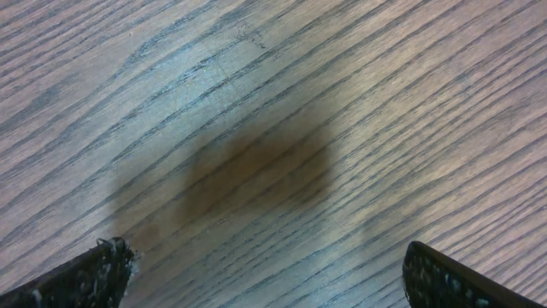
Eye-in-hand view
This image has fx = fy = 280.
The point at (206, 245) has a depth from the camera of 13 cm.
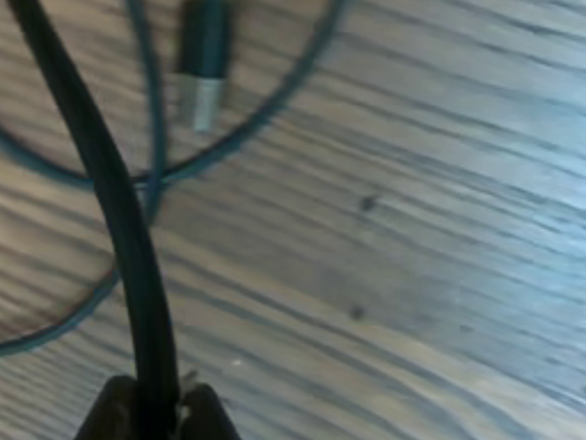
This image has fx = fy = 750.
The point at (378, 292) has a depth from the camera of 18 cm.
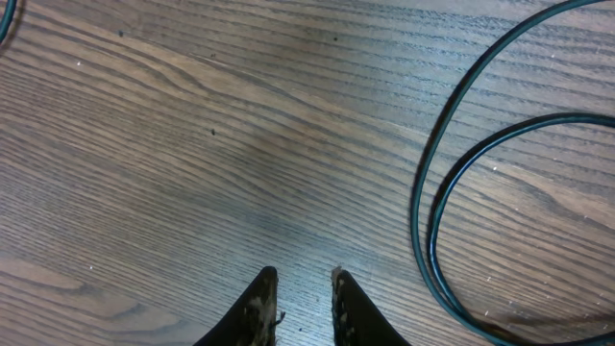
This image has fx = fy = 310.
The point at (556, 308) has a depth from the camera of 18 cm.
